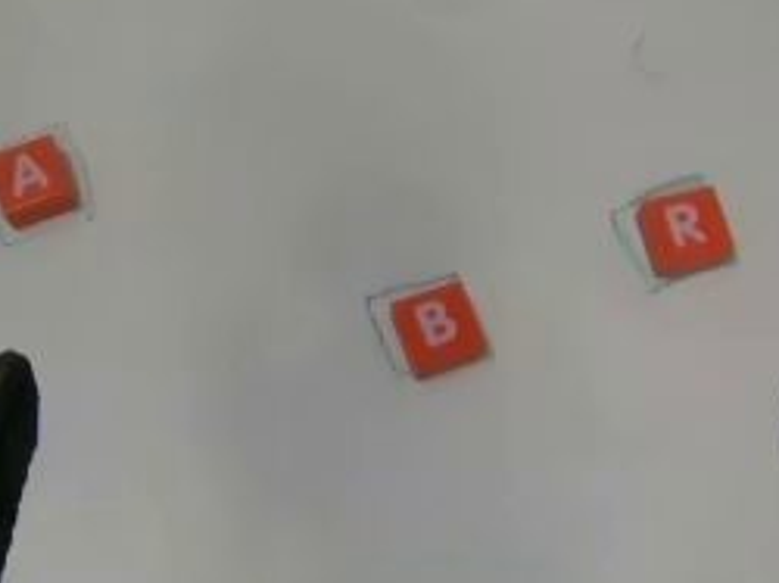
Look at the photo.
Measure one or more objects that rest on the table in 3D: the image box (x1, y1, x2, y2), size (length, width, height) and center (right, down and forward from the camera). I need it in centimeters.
- red letter cube: [636, 187, 735, 277]; [3.3, 3.2, 1.5]; [11.8, -2.1, 42.3] cm

